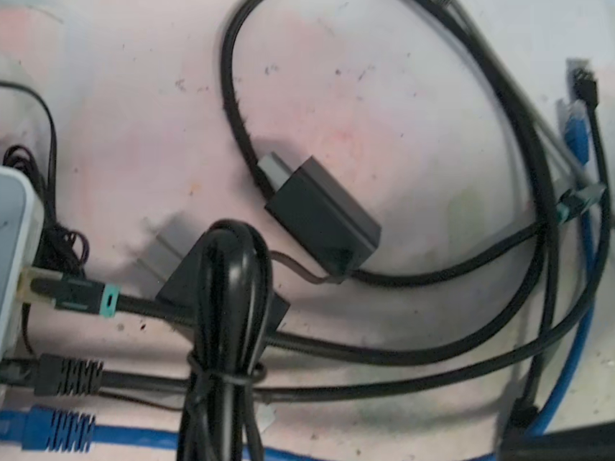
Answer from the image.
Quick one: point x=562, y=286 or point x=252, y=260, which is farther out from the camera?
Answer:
point x=562, y=286
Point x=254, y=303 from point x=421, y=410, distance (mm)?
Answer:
187 mm
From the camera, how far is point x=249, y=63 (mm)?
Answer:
274 mm
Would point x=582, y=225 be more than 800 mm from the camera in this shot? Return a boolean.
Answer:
false
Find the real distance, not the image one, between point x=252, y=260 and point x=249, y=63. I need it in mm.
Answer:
203 mm
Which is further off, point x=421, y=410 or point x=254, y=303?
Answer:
point x=421, y=410
